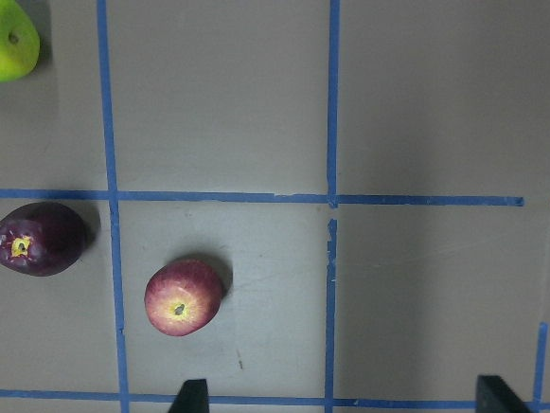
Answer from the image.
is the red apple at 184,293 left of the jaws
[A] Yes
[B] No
A
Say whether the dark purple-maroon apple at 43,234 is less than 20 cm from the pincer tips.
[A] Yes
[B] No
B
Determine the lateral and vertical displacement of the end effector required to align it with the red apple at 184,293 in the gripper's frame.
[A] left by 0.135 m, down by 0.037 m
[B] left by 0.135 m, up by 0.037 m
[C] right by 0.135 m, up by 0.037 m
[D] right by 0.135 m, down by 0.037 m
A
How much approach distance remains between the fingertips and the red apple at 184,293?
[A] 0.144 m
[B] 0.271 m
B
